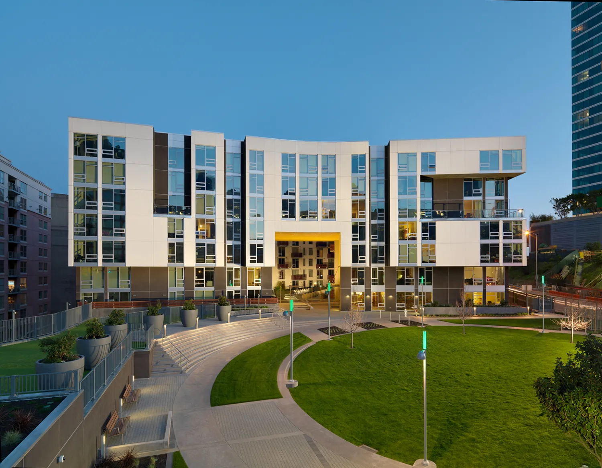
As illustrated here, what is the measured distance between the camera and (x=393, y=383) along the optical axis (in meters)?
21.7

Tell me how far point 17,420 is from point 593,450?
17.8 meters

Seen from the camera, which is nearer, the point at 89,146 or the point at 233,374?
the point at 233,374

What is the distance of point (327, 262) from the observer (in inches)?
2931

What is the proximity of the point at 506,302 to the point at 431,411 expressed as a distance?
36.0m

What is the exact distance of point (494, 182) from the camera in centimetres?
4878

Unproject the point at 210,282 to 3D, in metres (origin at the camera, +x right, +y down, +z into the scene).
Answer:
(-11.50, 6.17, 45.38)

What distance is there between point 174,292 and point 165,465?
32591 mm

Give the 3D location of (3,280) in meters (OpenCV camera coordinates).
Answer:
(-45.01, 7.06, 53.69)

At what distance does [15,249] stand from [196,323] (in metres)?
46.5

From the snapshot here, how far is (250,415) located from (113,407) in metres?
6.30

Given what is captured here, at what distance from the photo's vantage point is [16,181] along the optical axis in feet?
193

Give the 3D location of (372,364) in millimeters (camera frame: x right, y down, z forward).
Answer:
(5026, 9188, 25078)

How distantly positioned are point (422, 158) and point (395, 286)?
57.2ft

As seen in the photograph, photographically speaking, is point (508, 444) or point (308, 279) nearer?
point (508, 444)

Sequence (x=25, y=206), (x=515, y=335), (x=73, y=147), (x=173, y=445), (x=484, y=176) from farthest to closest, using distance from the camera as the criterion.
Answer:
(x=25, y=206) > (x=484, y=176) > (x=73, y=147) > (x=515, y=335) > (x=173, y=445)

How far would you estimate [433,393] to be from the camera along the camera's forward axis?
20219 mm

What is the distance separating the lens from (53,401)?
1199 cm

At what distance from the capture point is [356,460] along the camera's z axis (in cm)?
1396

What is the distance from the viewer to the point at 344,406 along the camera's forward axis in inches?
736

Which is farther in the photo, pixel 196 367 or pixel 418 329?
pixel 418 329

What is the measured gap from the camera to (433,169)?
1854 inches

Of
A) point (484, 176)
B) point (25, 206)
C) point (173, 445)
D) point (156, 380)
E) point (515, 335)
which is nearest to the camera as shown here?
point (173, 445)
